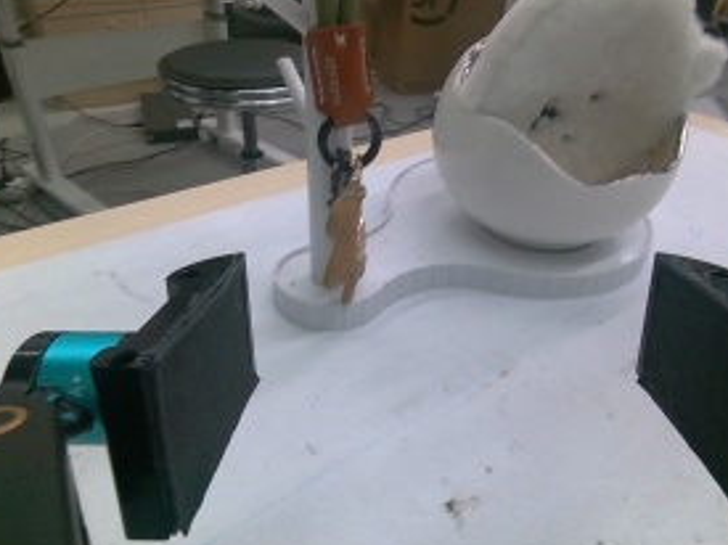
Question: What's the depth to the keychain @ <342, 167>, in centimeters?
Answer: I'd estimate 25.5 cm.

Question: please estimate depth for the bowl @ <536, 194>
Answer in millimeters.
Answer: The depth is 280 mm.

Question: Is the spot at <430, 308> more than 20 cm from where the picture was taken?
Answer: Yes

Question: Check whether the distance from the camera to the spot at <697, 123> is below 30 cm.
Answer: No

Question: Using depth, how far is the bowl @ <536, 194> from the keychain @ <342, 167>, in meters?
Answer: It's about 0.098 m.

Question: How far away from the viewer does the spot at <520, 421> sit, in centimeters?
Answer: It's roughly 23.7 cm from the lens.

